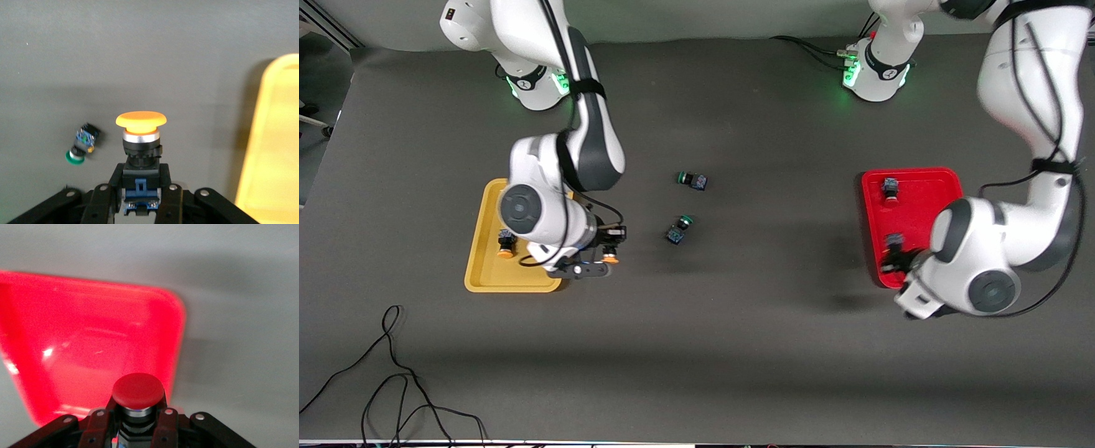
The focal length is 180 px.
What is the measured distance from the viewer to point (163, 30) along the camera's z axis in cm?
28.6

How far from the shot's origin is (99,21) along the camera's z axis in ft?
0.953

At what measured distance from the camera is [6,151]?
40.1 cm

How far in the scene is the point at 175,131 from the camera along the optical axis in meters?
0.343

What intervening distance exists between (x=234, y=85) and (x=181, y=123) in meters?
0.113

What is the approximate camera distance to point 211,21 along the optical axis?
0.274 metres

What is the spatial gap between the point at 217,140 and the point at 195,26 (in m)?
0.205

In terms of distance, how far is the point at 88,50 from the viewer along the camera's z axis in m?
0.308

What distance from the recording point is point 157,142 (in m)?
0.136

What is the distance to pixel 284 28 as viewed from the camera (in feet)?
0.876

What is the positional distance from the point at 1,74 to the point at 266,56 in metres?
0.470

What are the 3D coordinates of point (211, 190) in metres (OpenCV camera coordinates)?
(0.037, 0.048, 0.111)

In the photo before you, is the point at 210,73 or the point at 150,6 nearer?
the point at 150,6

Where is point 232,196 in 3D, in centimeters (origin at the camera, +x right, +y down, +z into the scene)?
(17.4, 17.9, 38.1)

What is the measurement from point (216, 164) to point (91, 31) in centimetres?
33.6

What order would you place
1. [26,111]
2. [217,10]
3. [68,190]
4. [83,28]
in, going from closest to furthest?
[68,190] < [217,10] < [83,28] < [26,111]

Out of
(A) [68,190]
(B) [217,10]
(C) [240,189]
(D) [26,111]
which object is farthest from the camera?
(D) [26,111]

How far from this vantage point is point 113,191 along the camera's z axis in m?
0.120

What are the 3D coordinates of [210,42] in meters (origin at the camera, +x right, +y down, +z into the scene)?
(0.094, -0.111, 0.285)

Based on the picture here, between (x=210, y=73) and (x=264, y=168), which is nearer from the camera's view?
(x=210, y=73)

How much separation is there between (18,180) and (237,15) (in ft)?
1.857

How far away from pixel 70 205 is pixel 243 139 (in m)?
0.318

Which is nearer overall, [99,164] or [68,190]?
[68,190]
